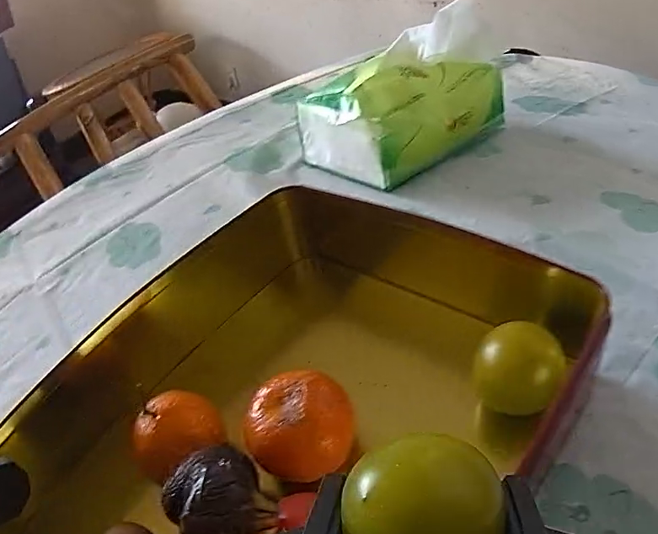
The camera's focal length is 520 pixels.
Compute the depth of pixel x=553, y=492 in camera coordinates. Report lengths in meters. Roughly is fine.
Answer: roughly 0.16 m
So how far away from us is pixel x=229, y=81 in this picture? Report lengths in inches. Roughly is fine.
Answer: roughly 80 in
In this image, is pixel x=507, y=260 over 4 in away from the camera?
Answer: yep
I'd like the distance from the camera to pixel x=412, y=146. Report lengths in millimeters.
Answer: roughly 333 mm
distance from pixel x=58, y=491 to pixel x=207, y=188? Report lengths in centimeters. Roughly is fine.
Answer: roughly 26 cm
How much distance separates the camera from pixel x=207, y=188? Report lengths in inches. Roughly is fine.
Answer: roughly 16 in
